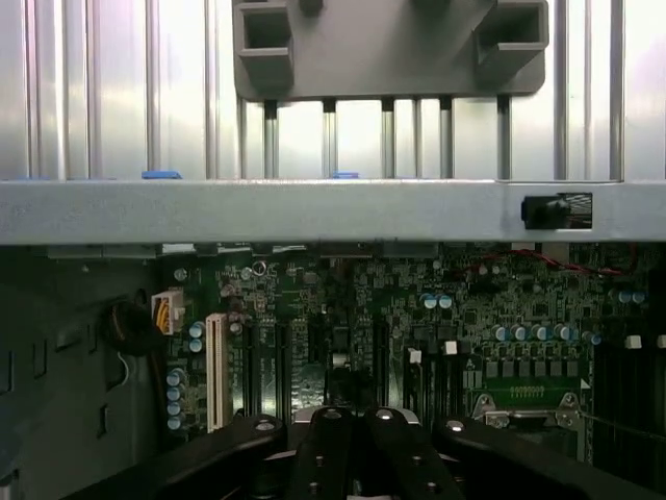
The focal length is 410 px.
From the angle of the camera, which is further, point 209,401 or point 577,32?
point 577,32

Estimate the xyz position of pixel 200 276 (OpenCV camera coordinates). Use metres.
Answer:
(-0.083, 0.014, 0.257)

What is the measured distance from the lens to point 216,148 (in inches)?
10.78

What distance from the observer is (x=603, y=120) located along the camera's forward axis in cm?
28.1

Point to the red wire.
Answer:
(553, 261)

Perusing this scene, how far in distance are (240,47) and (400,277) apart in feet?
0.544

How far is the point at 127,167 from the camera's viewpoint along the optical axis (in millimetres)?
272

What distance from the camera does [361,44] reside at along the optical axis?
0.271 meters

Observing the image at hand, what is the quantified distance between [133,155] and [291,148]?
0.346 ft

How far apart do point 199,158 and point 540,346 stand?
254 mm

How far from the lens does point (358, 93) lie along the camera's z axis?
0.272m

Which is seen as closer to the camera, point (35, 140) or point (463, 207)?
point (463, 207)

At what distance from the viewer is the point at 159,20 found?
0.271 m

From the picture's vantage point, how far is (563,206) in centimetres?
10.9

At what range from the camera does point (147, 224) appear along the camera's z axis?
0.107 metres

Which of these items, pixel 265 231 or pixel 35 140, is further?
pixel 35 140

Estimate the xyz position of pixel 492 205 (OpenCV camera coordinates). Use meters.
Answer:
(0.043, -0.013, 0.109)

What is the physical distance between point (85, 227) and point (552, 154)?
11.17 inches

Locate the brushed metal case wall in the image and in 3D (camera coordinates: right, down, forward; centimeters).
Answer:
(312, 207), at (-0.5, -1.2, 10.8)
